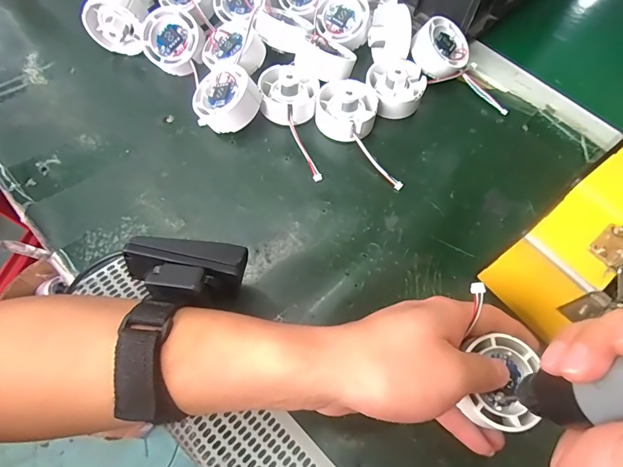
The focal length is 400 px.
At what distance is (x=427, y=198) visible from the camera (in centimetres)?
32.9

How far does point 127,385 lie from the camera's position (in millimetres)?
201

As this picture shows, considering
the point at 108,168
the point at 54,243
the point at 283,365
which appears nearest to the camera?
the point at 283,365

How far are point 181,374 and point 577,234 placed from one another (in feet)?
0.770

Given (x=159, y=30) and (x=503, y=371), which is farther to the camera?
(x=159, y=30)

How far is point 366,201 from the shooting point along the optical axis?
0.329 m

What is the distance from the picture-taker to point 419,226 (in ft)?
1.027

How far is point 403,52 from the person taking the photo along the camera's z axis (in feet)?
1.222

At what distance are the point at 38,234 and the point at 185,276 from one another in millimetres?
155

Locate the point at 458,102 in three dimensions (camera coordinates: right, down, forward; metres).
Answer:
(0.145, -0.129, 0.386)

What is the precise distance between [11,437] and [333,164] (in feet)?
0.922

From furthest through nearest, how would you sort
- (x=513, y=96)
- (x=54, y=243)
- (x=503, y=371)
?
(x=513, y=96)
(x=54, y=243)
(x=503, y=371)

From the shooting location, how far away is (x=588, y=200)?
240 mm

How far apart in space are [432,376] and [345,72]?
279 millimetres

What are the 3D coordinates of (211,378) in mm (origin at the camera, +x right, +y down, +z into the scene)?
(-50, 74, 204)

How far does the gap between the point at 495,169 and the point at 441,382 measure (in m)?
0.225

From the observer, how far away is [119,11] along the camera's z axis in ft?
1.206

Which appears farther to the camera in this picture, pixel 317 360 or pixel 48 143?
pixel 48 143

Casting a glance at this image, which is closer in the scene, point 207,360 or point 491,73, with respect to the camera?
point 207,360

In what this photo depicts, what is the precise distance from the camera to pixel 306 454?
0.805ft

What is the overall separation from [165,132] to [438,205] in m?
0.243

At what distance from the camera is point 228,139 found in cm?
35.1

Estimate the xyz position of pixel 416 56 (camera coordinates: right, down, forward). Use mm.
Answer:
(101, -171, 379)
